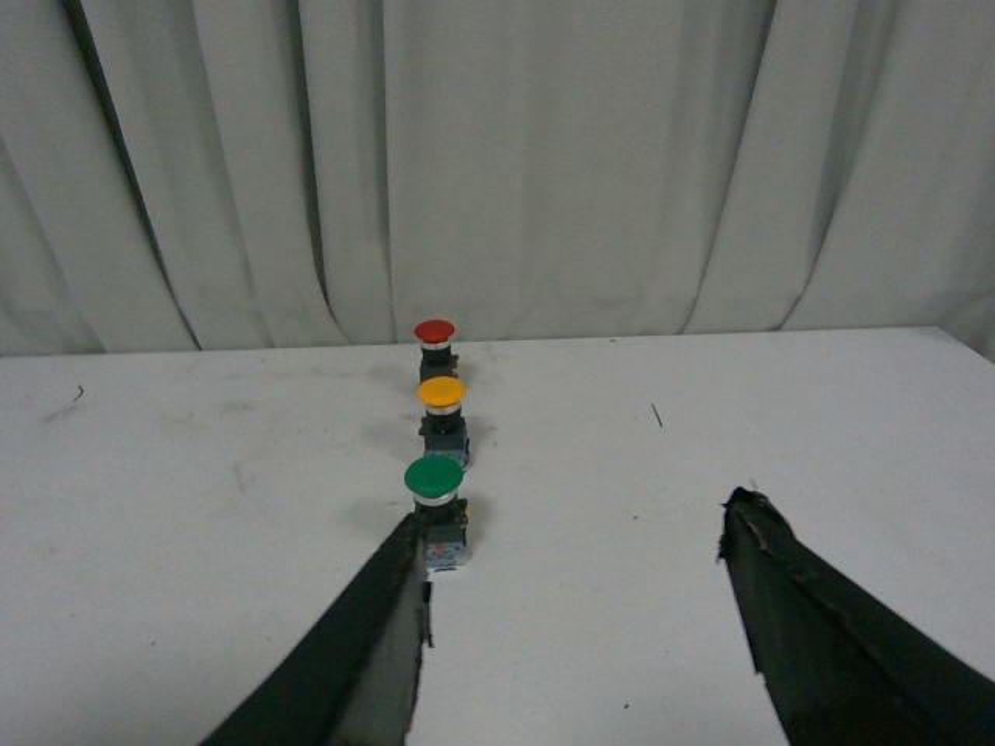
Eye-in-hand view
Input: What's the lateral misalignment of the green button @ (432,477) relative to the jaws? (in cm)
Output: left: 5.2 centimetres
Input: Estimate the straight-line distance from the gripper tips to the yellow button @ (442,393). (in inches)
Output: 15.3 inches
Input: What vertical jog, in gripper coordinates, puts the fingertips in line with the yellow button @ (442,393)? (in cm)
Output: down: 18.2 centimetres
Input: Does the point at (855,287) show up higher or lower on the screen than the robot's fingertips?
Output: higher
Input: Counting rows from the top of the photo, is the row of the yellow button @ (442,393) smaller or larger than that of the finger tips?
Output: smaller
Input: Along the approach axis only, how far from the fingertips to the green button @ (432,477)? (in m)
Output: 0.239 metres
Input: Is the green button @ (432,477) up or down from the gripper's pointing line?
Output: down
